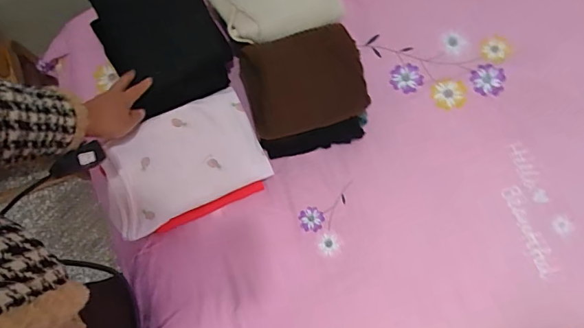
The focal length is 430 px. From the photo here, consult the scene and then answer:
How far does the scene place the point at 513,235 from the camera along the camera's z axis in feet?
2.493

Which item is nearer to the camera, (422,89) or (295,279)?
(295,279)

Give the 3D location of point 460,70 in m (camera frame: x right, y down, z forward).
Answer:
(0.330, -0.183, 0.839)

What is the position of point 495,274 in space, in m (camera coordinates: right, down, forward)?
(0.354, 0.193, 0.746)

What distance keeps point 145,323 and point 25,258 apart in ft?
1.820

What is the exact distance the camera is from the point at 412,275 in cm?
73.9

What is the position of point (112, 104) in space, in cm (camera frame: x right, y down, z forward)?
(-27.1, -9.0, 64.8)

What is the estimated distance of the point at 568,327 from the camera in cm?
72.7

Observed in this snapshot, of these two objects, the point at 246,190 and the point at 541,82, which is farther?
the point at 541,82

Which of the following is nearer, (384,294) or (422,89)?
(384,294)

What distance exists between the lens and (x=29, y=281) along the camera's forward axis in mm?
285

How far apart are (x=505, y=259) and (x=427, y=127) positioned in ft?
0.886

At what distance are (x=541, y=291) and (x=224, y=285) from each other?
54.8cm

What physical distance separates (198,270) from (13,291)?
0.494 m

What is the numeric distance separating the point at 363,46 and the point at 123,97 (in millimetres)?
453

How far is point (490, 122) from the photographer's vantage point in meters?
0.820

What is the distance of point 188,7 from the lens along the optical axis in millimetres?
749

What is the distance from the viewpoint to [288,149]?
80.8 cm

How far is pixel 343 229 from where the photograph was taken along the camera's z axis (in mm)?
775

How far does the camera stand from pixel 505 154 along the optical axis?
31.41 inches

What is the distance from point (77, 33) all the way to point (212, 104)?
12.46 inches
